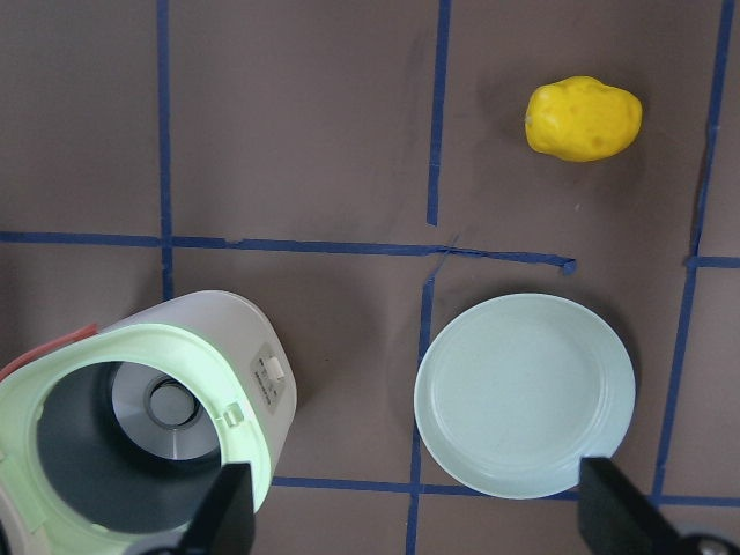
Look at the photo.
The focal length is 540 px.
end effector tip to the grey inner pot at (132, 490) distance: 36.3 cm
